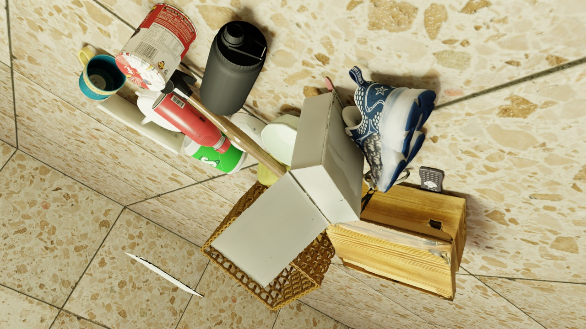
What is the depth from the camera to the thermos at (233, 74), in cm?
69.4
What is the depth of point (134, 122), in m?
1.05
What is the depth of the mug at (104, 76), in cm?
94.8
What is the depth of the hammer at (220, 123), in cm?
84.2
